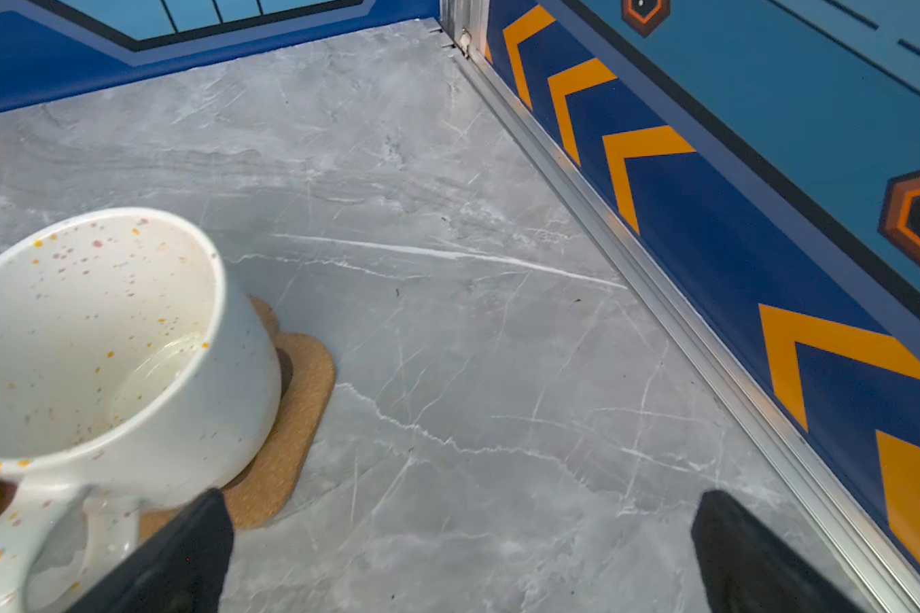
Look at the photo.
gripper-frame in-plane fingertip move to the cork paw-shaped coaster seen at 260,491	Left 9.5 cm, down 10.1 cm.
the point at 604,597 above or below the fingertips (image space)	Below.
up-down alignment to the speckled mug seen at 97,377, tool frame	Down 5.7 cm.
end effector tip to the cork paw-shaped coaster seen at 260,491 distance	16.2 cm.
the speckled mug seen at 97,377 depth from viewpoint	21.4 cm.
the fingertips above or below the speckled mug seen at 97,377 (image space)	Below.
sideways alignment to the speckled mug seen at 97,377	Left 17.1 cm.
